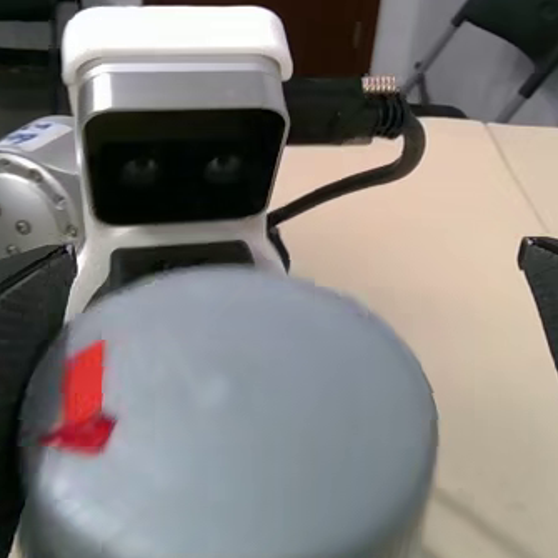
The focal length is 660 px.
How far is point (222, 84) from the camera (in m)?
0.128
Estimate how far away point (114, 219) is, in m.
0.147
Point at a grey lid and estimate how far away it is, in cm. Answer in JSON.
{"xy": [267, 460], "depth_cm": 6.6}
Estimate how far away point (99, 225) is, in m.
0.149
